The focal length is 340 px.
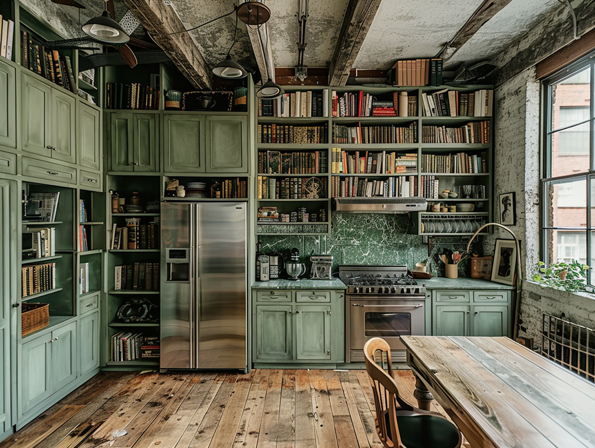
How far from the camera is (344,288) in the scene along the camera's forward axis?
151 inches

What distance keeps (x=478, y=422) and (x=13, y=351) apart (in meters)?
3.09

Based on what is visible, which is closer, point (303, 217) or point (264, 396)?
point (264, 396)

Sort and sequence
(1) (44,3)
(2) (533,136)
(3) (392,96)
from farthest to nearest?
(3) (392,96)
(2) (533,136)
(1) (44,3)

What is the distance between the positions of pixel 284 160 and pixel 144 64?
73.8 inches

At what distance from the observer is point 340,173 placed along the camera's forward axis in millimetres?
4176

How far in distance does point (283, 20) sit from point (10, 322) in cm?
338

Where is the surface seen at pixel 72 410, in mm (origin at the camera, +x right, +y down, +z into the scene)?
(-1942, 1613, 2977)

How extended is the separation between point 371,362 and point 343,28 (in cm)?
280

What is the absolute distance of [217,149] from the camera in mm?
3816

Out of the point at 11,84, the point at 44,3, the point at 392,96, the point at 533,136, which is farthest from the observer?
the point at 392,96

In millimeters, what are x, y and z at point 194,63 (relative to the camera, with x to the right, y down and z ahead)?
(-1044, -1624, 3479)

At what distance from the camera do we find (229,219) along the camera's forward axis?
3688 mm

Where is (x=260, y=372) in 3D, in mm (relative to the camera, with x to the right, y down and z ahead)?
(-408, 1631, 3793)

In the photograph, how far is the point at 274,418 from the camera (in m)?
2.85

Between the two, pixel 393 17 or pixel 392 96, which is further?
pixel 392 96

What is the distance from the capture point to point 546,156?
141 inches

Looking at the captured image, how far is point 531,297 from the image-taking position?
11.7ft

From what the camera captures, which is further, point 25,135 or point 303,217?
point 303,217

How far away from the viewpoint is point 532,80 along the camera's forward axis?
11.7 feet

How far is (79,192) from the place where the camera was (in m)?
3.48

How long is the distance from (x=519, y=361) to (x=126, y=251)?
3.82 meters

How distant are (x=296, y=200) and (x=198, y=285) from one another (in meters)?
1.50
